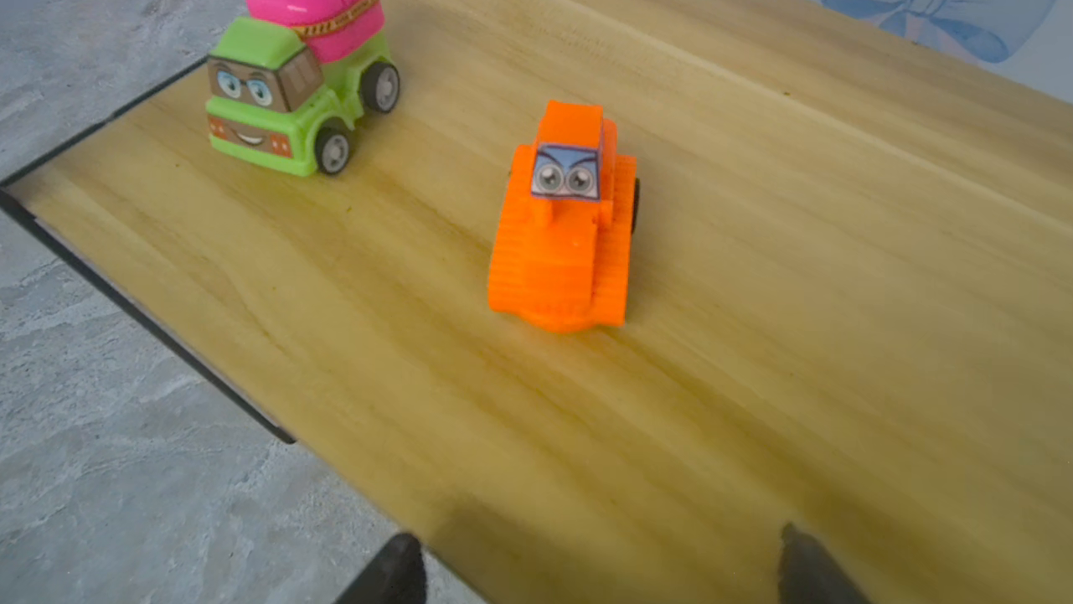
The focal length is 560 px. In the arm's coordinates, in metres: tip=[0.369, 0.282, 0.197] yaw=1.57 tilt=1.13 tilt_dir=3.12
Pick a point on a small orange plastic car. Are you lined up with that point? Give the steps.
Small orange plastic car: pixel (562, 249)
Where the gripper would land, going straight down: (593, 572)
Gap right in the picture ≈ -0.007 m
Gap up in the picture ≈ 0.050 m
Picture right, in the arm's axes = (cos(yaw), sin(yaw)) = (cos(1.57), sin(1.57)) = (0.001, 1.000)
Picture up, in the arm's axes = (-sin(yaw), cos(yaw)) = (-1.000, 0.001)
Move = gap right × picture right + gap up × picture up = -0.007 × (0.001, 1.000) + 0.050 × (-1.000, 0.001) = (-0.050, -0.007) m
Target = tip + move = (0.369, 0.282) + (-0.050, -0.007) = (0.319, 0.275) m
Distance to move = √((-0.050)² + (-0.007)²) = 0.050 m
Lined up (within 0.02 m)? 0.050 ≥ 0.02, so no
